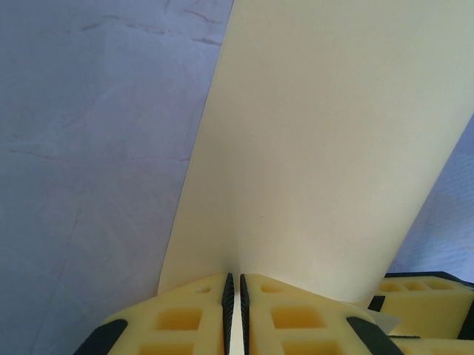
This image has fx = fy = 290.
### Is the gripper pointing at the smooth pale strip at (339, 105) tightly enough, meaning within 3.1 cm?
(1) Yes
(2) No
2

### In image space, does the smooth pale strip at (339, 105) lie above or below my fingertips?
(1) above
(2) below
1

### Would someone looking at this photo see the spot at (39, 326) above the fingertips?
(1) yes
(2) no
2

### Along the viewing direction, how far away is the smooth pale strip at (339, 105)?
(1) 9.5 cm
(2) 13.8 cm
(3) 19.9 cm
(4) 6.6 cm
1

